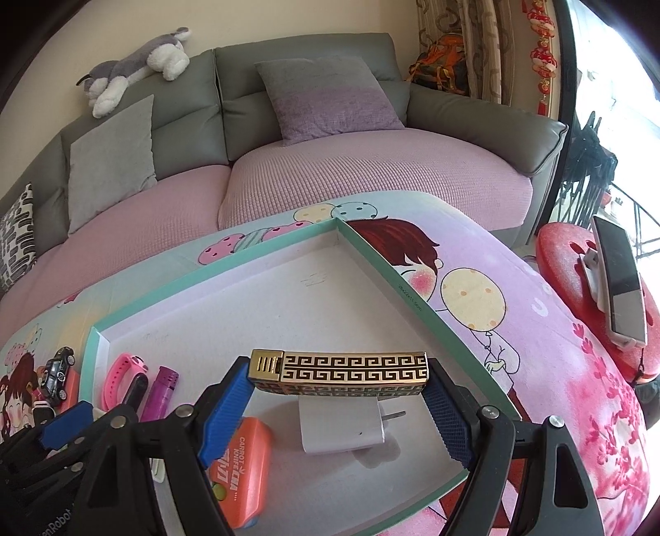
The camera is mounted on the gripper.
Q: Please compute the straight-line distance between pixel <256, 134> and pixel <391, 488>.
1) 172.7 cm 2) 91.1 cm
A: 2
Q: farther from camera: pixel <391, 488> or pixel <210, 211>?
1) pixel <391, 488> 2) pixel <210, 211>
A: 2
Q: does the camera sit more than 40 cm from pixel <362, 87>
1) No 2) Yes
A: 2
